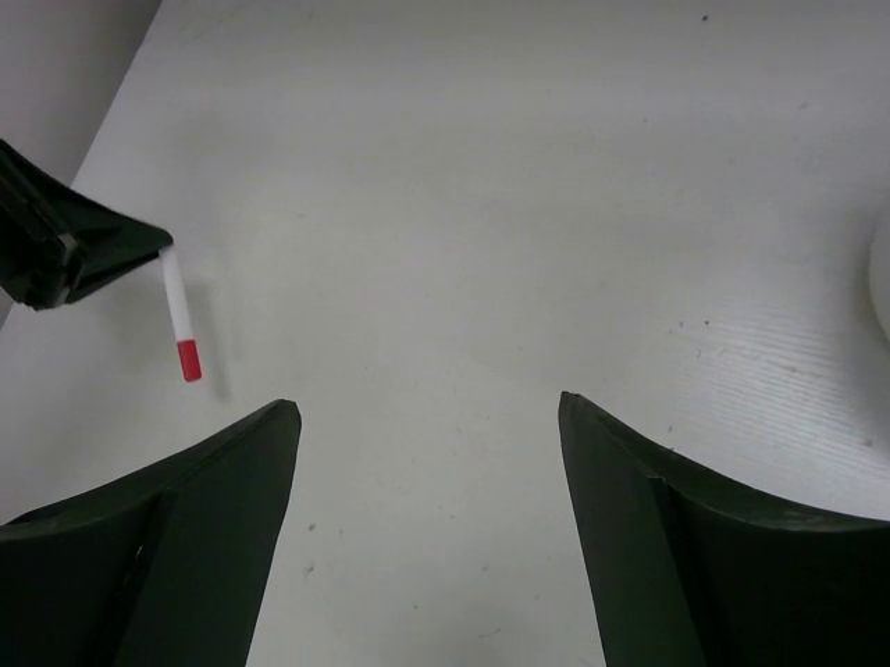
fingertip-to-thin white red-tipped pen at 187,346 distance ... 307 mm
